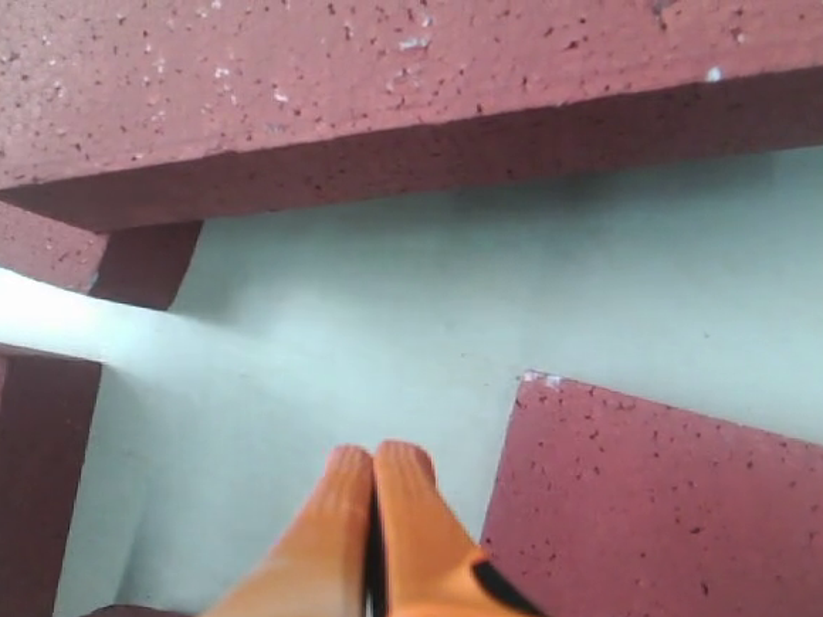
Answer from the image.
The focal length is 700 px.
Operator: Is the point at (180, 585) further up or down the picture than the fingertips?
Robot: down
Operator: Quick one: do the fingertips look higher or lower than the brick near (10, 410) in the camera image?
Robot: lower
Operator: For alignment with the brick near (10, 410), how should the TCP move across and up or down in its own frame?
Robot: 12.9 centimetres to the left, then 4.9 centimetres down
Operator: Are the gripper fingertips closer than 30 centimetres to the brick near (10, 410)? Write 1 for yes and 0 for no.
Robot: 1
